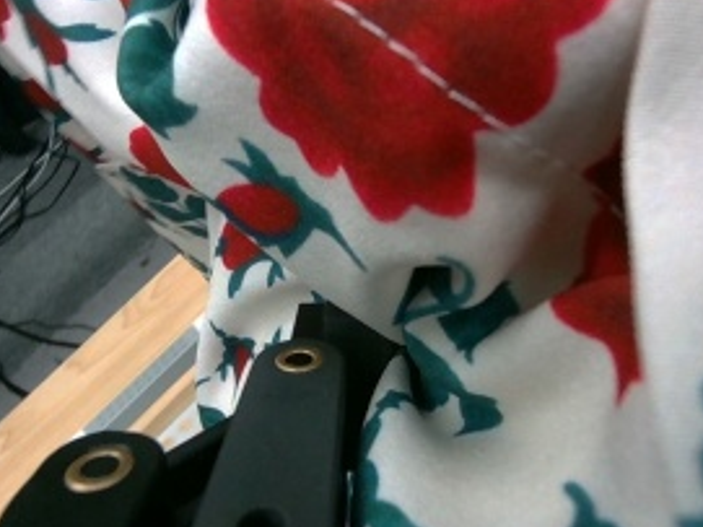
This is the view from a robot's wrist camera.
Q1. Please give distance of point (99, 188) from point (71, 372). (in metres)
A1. Approximately 1.38 m

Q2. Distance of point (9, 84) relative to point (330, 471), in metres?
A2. Approximately 2.17 m

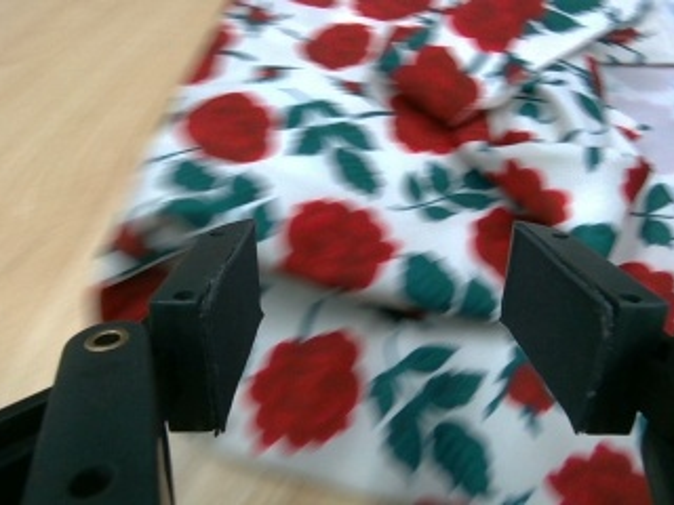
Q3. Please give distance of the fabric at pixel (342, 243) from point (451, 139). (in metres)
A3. Approximately 0.06 m

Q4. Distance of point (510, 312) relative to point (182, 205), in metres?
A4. Approximately 0.09 m

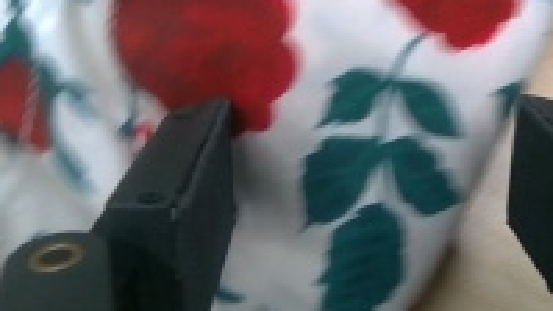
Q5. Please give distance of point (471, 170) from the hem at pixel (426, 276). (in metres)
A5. Approximately 0.02 m

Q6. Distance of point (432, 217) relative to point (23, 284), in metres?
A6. Approximately 0.07 m

